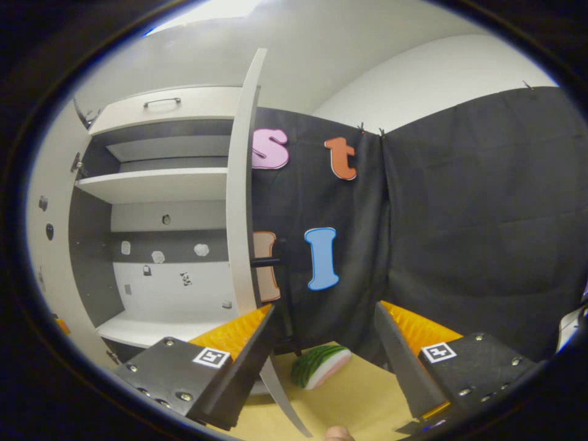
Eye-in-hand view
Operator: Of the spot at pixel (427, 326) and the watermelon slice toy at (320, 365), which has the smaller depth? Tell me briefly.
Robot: The spot at pixel (427, 326) is the nearer one.
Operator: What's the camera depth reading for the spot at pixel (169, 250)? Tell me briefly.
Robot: Close to 55.1 centimetres.
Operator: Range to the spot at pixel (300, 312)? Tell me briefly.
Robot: I'd say 83.2 centimetres.
